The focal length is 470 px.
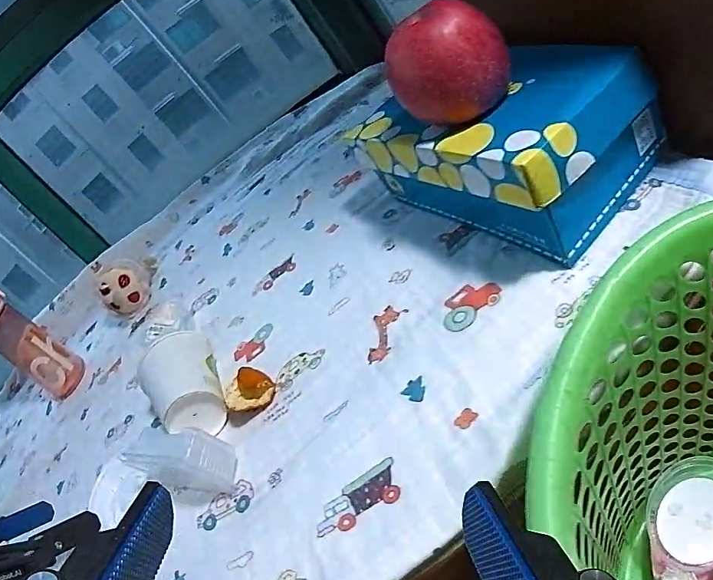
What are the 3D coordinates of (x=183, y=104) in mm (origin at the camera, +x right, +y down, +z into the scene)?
(-300, -345, 769)

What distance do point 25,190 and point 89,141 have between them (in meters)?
0.14

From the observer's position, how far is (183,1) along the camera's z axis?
687 millimetres

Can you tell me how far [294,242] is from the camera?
0.51 m

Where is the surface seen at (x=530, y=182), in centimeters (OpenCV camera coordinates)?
(9.4, -6.1, 24.1)

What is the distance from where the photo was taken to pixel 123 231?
80.5 centimetres

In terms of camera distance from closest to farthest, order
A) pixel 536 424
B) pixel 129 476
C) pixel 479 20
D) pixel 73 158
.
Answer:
1. pixel 536 424
2. pixel 479 20
3. pixel 129 476
4. pixel 73 158

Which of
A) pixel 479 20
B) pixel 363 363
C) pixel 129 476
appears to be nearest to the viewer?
pixel 479 20

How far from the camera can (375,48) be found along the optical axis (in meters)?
0.83

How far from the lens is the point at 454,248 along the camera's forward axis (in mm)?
361

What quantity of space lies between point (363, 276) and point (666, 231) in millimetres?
253

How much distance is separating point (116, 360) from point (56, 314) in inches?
11.76

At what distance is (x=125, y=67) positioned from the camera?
0.69 m

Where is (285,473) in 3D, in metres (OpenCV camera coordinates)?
(-0.046, 0.120, 0.291)

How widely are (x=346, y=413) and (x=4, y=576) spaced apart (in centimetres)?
24.3

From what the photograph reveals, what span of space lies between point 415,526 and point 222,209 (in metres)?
0.61

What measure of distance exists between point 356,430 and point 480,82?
23.5cm

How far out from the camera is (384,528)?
0.23 meters

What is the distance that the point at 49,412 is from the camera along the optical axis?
0.59 meters

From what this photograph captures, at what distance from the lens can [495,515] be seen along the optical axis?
95mm

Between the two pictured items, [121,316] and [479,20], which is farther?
[121,316]

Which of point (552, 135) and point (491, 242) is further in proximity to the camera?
point (491, 242)

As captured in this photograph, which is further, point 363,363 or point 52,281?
point 52,281
